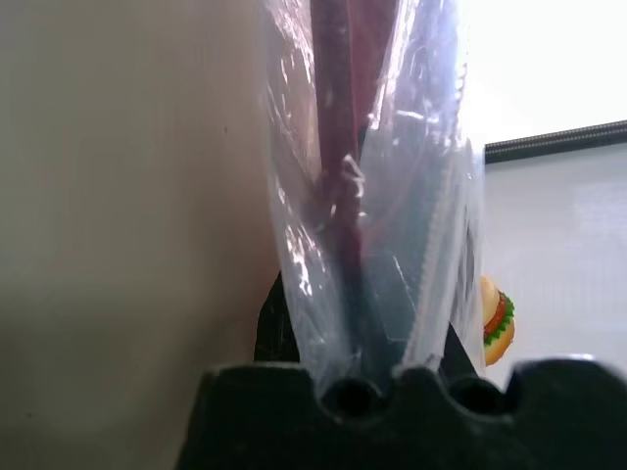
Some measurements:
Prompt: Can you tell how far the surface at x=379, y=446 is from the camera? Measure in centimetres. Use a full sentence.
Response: From the lens, the surface at x=379, y=446 is about 5.0 cm away.

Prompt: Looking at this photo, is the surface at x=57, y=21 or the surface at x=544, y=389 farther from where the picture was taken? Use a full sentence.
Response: Checking the surface at x=57, y=21 against the surface at x=544, y=389, the farther from the camera turns out to be the surface at x=57, y=21.

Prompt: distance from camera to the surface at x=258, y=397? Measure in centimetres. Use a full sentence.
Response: From the viewpoint of this photo, the surface at x=258, y=397 is 5.3 cm away.

